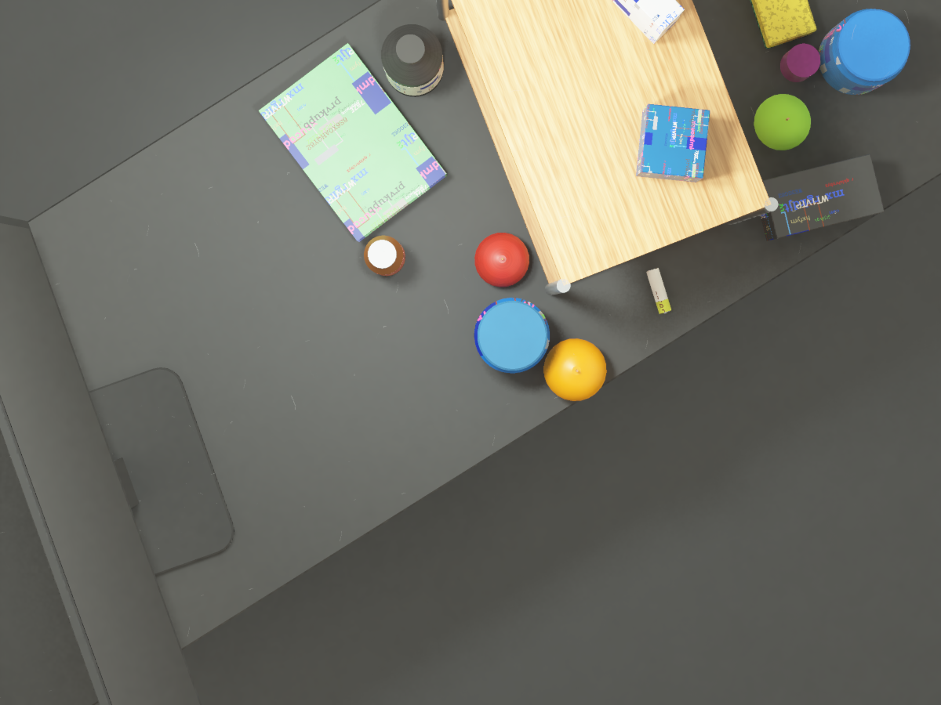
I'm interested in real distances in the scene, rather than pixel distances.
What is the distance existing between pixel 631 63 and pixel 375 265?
367mm

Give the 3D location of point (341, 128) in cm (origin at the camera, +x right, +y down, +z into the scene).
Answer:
(-14.3, -24.7, 206.2)

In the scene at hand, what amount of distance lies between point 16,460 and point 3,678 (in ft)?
1.878

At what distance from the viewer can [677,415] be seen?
277.7 cm

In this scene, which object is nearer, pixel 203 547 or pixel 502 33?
pixel 502 33

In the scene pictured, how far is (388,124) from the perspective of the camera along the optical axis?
2.062 m

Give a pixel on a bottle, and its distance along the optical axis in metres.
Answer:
(412, 59), 1.943 metres

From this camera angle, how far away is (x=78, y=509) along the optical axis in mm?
1766

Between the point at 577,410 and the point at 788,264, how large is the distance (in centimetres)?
73.0

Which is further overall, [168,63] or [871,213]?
[168,63]

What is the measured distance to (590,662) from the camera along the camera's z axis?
2.785m

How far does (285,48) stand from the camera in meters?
2.765

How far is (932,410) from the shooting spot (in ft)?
9.112

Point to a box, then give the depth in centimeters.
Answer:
[822,197], 202.5 centimeters

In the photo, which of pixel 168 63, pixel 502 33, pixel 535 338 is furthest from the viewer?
pixel 168 63

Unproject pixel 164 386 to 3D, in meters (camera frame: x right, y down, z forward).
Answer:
(-0.343, 0.038, 2.091)

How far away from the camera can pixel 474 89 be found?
6.825 ft

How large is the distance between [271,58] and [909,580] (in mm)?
1227

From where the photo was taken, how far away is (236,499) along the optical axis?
6.904 ft
